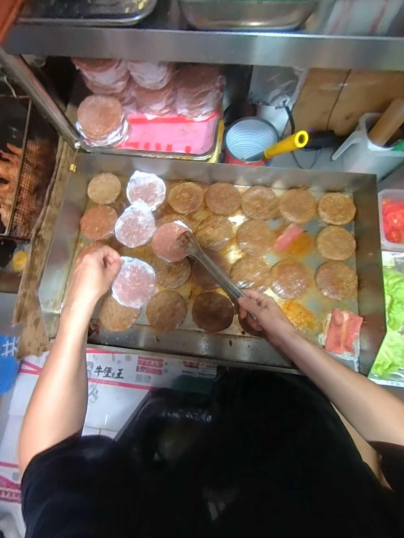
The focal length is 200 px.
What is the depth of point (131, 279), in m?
0.47
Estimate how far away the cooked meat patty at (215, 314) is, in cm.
49.6
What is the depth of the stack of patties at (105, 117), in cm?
50.3
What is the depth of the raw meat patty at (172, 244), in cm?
52.3
